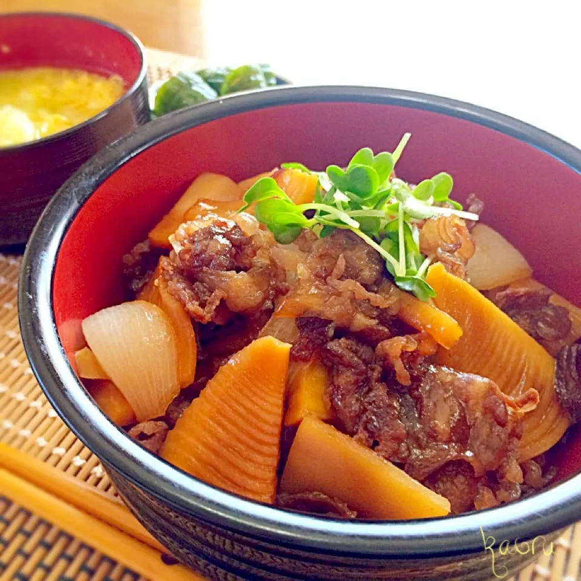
Query: dist the green pickle near (182, 92) to the white onion piece near (136, 354), in inches?
Result: 6.5
Query: Give the depth of the white onion piece near (136, 354) relative to the camera. Use inches.
Result: 9.3
